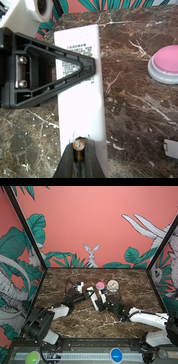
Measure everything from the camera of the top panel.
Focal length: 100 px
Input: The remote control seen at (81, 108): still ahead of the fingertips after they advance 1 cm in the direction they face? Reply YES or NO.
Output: YES.
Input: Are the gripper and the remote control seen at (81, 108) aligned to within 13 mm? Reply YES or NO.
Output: NO.
